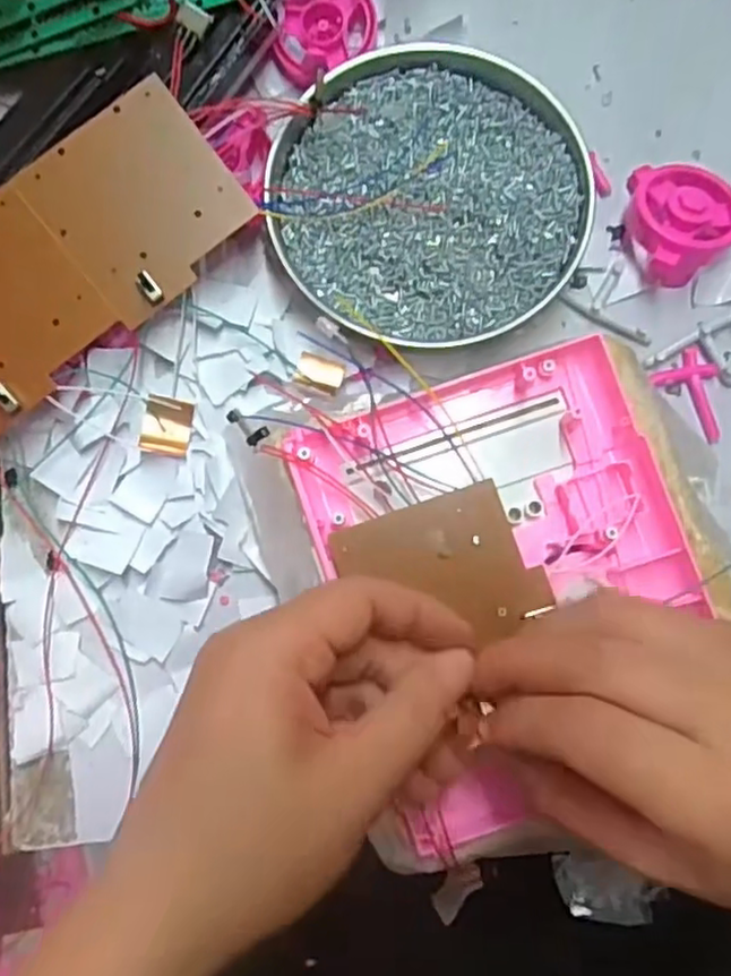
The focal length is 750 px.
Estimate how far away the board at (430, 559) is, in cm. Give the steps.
Endpoints: (338, 575), (507, 518)
True size ≈ 6.9 cm
Size in pixels = √((507 - 338)² + (575 - 518)²) = 178 px
Distance = focal length × true size / size in pixels = 750 × 6.9 / 178 = 29.1 cm
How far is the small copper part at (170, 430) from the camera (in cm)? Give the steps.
Endpoints: (172, 398), (162, 455)
True size ≈ 2.5 cm
Size in pixels = √((172 - 162)² + (455 - 398)²) = 58 px
Distance = focal length × true size / size in pixels = 750 × 2.5 / 58 = 32.3 cm
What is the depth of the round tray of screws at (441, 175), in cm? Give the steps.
Endpoints: (263, 194), (596, 194)
True size ≈ 14.6 cm
Size in pixels = 596 - 263 = 333 px
Distance = focal length × true size / size in pixels = 750 × 14.6 / 333 = 32.9 cm
